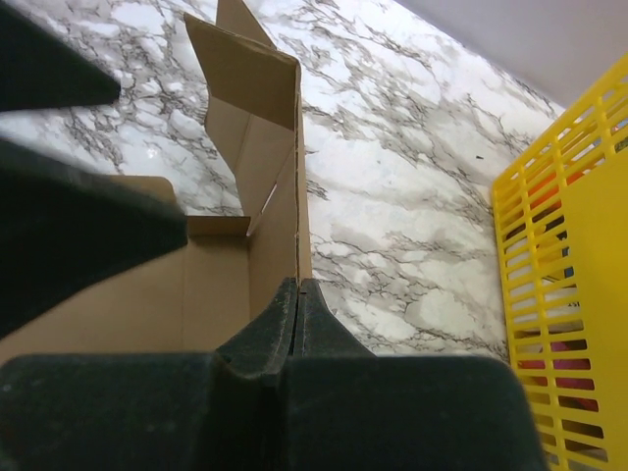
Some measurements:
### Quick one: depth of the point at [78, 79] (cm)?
13.7 cm, roughly.

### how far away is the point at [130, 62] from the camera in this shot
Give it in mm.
Close to 407 mm.

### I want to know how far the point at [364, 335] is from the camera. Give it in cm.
Maybe 37.4 cm.

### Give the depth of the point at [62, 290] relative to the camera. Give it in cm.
Estimated at 9.1 cm.

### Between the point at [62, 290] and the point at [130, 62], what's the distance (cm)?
Somewhere around 39.9 cm.

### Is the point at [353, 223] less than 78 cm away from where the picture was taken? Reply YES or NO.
YES

